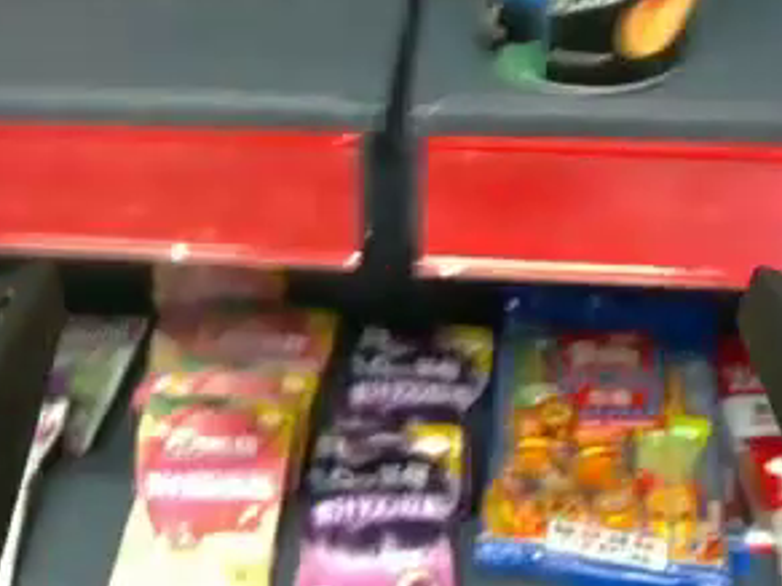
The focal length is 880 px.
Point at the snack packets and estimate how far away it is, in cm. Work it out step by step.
Pixel: (370, 480)
Edges: (309, 468), (466, 489)
Size in pixels = √((466 - 309)² + (489 - 468)²) = 158 px
True size ≈ 11.3 cm
Depth = focal length × true size / size in pixels = 880 × 11.3 / 158 = 62.9 cm
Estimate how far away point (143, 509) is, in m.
0.630
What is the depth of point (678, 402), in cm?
62.3
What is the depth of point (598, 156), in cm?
23.7
